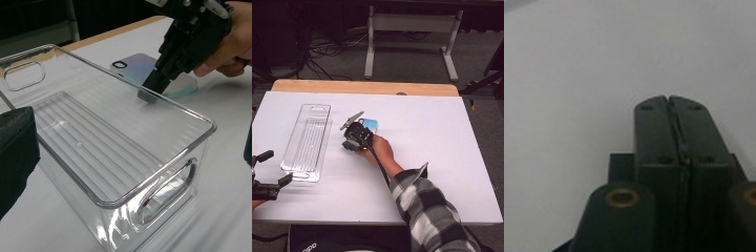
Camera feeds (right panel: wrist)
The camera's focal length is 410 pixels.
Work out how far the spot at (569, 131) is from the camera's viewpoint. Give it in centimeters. 11.4 cm
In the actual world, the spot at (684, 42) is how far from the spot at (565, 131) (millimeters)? 44 mm
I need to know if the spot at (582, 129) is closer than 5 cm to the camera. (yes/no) no
